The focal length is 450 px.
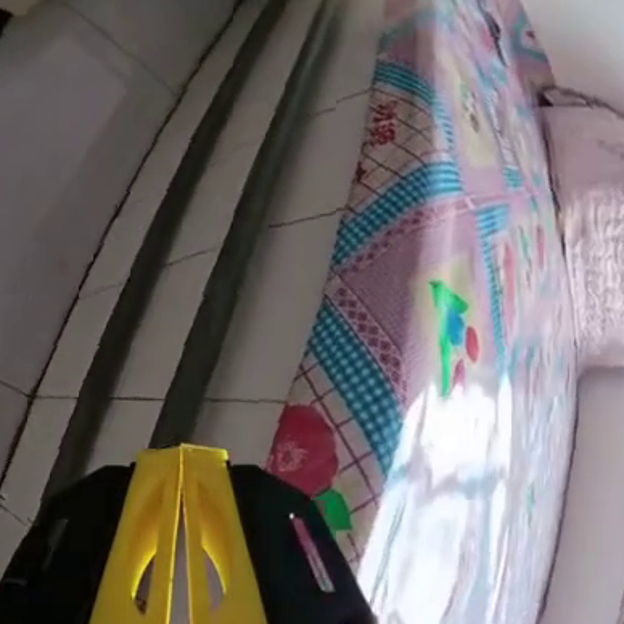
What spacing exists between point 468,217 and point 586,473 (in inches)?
81.00

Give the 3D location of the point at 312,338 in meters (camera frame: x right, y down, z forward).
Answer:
(0.001, 0.020, 0.366)

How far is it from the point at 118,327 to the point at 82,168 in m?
0.454

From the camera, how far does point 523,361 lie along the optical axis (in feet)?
2.442

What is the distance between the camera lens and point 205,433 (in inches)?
15.45

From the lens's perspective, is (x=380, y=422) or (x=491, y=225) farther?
(x=491, y=225)

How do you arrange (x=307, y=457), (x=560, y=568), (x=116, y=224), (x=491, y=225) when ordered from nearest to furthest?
1. (x=307, y=457)
2. (x=491, y=225)
3. (x=116, y=224)
4. (x=560, y=568)

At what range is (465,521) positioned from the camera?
1.531ft

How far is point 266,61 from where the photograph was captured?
2.728ft

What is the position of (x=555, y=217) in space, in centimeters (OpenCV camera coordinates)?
(80.4, -34.9, 145.8)

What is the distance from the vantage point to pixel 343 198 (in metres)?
0.477

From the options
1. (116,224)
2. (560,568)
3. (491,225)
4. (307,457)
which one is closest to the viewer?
(307,457)

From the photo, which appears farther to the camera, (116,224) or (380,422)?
(116,224)

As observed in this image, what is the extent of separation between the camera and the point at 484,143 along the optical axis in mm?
648

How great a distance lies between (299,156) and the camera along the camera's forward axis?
56.3cm

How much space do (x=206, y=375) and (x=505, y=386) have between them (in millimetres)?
413

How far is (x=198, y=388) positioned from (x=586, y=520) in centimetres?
226.8

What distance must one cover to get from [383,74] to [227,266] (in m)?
0.316

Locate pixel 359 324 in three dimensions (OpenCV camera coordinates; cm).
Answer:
(3.6, 0.8, 35.6)

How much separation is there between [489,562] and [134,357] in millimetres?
589

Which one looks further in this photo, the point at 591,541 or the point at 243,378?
the point at 591,541

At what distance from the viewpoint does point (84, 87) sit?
33.66 inches

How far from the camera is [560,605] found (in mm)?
1726
